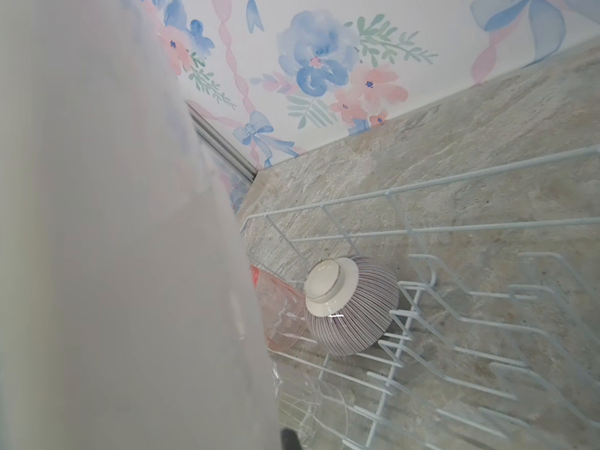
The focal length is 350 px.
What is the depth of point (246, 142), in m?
0.888
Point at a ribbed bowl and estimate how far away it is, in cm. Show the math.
Location: (346, 331)
Opposite edges: (325, 348), (389, 268)
Size in the image = √((389 - 325)² + (348 - 268)²) = 102 px
Actual size ≈ 10.2 cm
Distance = focal length × actual size / size in the image = 350 × 10.2 / 102 = 35.0 cm
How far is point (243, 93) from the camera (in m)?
0.748
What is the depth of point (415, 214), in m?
0.436
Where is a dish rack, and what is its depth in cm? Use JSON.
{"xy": [559, 393], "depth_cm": 24.4}
